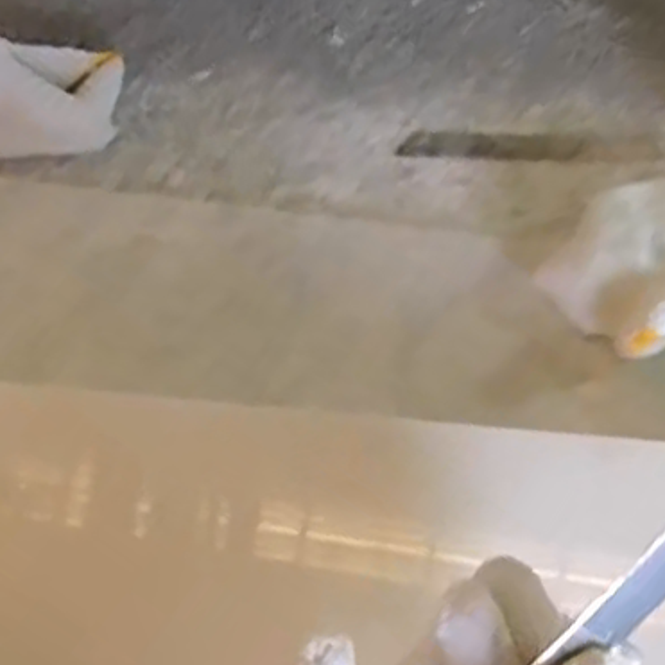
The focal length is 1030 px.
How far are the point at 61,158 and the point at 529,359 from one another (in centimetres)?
28.5

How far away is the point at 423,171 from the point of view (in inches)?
22.70

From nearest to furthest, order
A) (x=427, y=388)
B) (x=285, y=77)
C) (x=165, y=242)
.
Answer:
(x=427, y=388) → (x=165, y=242) → (x=285, y=77)

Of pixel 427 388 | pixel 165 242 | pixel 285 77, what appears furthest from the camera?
pixel 285 77

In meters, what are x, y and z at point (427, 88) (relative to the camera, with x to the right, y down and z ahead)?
(0.056, -0.142, 0.606)

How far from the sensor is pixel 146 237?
21.74 inches

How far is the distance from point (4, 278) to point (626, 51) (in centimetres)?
37.7

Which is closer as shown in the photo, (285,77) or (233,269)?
(233,269)

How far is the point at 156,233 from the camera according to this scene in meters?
0.554

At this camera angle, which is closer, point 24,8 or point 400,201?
point 400,201

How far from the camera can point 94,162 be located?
1.929ft

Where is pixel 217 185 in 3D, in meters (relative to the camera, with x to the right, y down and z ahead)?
(-0.062, -0.081, 0.582)

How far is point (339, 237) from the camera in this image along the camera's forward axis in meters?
0.547

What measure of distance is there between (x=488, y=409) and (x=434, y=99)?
0.210 meters

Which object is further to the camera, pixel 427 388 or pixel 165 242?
pixel 165 242

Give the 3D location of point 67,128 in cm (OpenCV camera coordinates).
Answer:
(-14.6, -11.2, 59.3)

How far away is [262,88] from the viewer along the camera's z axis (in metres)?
0.616

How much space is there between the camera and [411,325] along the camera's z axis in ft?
1.659

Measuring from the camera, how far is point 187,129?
1.992 ft

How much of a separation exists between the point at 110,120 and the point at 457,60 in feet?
0.671

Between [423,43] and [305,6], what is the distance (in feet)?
0.265

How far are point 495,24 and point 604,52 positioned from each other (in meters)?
0.069

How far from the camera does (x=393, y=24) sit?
2.103 ft
